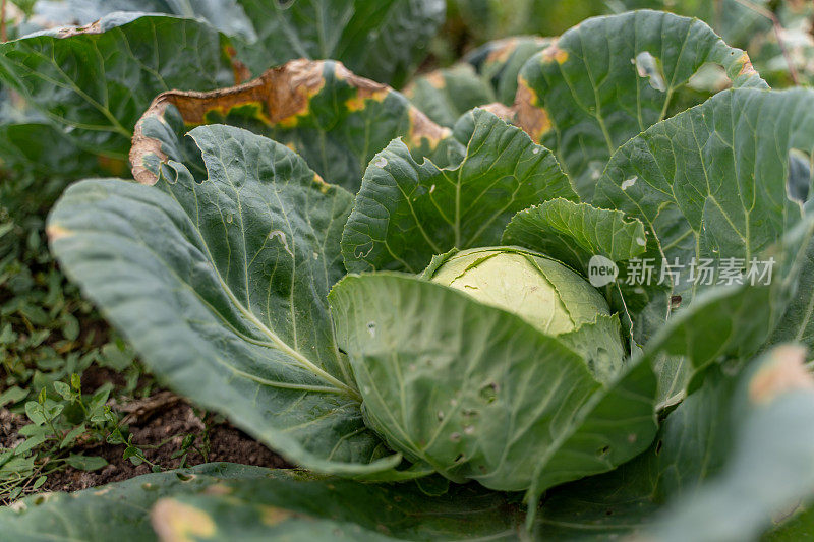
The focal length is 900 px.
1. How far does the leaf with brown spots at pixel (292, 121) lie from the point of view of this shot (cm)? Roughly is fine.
85 centimetres
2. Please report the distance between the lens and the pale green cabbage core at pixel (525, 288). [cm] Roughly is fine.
66 centimetres
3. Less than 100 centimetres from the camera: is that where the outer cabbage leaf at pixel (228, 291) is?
Yes
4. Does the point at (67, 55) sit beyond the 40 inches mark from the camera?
No
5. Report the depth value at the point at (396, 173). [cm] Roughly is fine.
70 centimetres
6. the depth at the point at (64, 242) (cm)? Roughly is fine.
53 centimetres
